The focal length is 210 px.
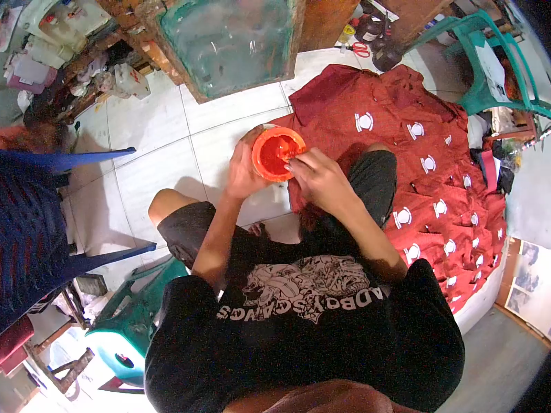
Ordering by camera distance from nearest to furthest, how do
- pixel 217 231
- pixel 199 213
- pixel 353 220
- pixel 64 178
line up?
1. pixel 353 220
2. pixel 217 231
3. pixel 199 213
4. pixel 64 178

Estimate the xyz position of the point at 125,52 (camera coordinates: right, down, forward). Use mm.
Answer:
(-562, -602, 494)

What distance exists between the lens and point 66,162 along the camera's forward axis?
67.0 cm

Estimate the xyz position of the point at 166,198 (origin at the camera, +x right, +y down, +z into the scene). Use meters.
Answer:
(-0.268, -0.020, 0.472)

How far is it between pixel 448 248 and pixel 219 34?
3.802ft

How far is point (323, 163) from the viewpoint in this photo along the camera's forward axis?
0.341 metres

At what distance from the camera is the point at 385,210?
1.690 ft

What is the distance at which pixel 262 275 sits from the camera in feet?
1.214

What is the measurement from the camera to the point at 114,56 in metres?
0.480

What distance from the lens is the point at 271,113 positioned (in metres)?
0.743

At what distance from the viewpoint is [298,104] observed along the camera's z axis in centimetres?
73.7

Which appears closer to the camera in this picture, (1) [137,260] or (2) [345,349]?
(2) [345,349]

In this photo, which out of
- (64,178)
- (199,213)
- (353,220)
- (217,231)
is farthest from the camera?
(64,178)

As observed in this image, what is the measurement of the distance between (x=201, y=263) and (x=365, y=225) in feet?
1.107

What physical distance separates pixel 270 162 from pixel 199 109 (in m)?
0.479

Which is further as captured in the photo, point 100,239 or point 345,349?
point 100,239

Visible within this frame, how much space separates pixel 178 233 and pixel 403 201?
2.482ft

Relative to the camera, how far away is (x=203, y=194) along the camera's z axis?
0.772m

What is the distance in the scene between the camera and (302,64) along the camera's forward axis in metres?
0.728

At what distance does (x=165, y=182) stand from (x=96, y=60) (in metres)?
0.641

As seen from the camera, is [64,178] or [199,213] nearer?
[199,213]

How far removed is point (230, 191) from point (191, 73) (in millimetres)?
421

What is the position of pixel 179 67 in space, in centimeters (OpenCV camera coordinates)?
(-27.2, -41.0, 47.2)
